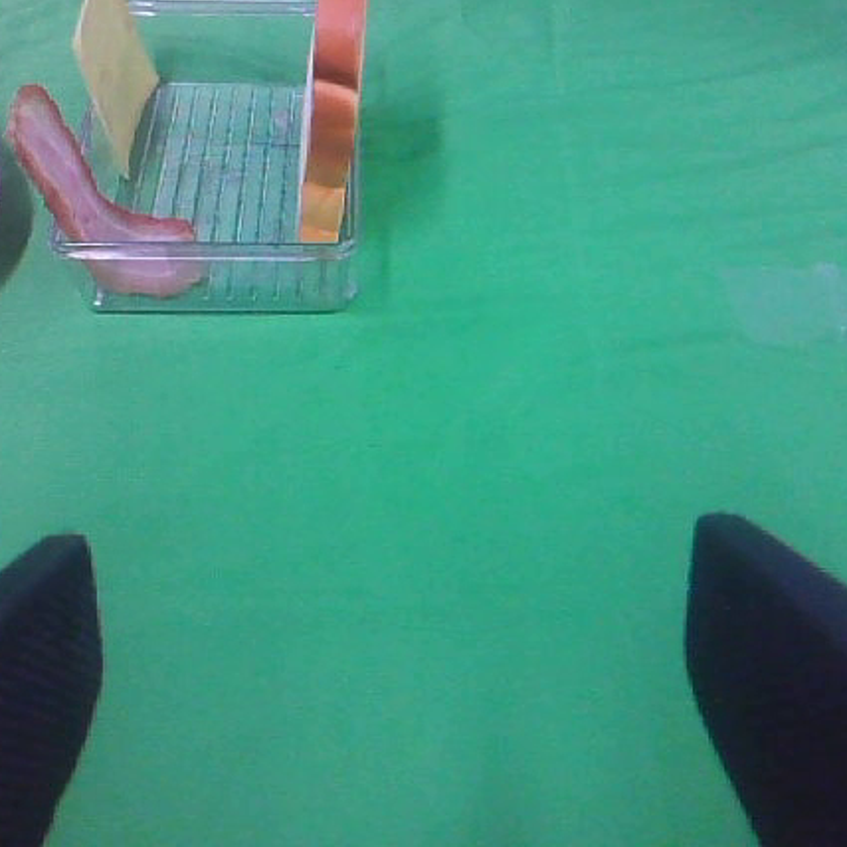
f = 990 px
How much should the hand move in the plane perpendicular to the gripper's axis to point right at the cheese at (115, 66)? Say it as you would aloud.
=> left one hundred twenty-eight millimetres, up twenty millimetres
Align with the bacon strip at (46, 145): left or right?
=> left
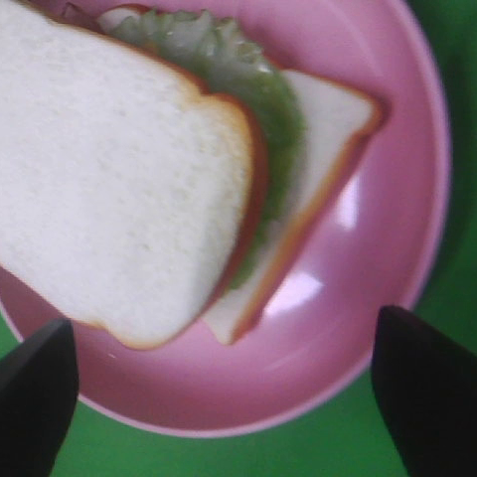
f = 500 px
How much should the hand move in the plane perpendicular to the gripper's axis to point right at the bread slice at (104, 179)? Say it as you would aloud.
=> left thirty-nine millimetres, up twenty-three millimetres
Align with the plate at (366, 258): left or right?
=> right
